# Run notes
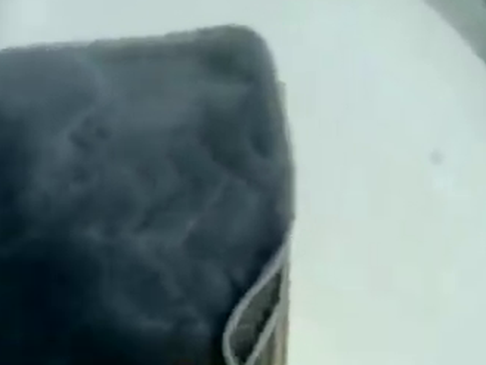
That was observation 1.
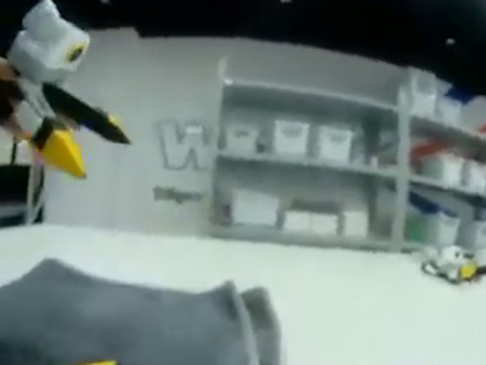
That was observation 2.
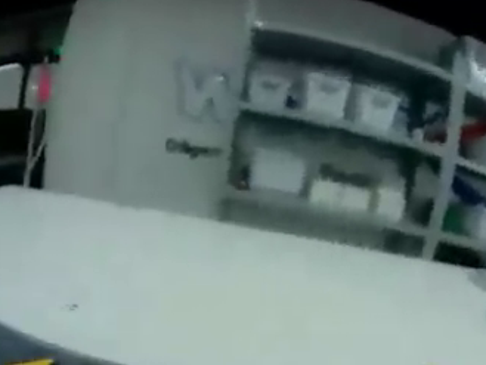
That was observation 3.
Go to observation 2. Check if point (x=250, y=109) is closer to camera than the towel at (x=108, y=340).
No
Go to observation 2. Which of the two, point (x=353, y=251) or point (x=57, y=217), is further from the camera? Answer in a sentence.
Comparing how far point (x=353, y=251) and point (x=57, y=217) are from the camera, the farther is point (x=57, y=217).
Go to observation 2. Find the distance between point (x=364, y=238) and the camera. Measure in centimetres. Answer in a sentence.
Point (x=364, y=238) is at a depth of 237.6 centimeters.
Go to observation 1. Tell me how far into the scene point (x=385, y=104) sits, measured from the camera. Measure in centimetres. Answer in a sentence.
Along the camera's viewing axis, point (x=385, y=104) is 23.6 centimeters out.
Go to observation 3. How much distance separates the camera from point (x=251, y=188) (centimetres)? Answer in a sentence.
Point (x=251, y=188) is at a depth of 217.4 centimeters.
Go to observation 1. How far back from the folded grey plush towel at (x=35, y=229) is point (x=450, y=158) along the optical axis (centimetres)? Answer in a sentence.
Along the optical axis, point (x=450, y=158) lies beyond the folded grey plush towel at (x=35, y=229) by 13.8 centimeters.
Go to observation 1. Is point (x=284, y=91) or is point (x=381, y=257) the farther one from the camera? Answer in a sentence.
Measured from the camera, the farther of point (x=284, y=91) and point (x=381, y=257) is point (x=284, y=91).
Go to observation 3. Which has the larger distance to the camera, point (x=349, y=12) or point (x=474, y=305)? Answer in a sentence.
Out of point (x=349, y=12) and point (x=474, y=305), the one further from the camera is point (x=349, y=12).
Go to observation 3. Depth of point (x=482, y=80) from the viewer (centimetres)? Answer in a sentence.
The range from the camera to point (x=482, y=80) is 178.9 centimeters.
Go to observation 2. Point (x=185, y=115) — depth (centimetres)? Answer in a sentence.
Point (x=185, y=115) sits 290.7 centimeters from the camera.
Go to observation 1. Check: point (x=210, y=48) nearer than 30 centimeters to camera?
Yes
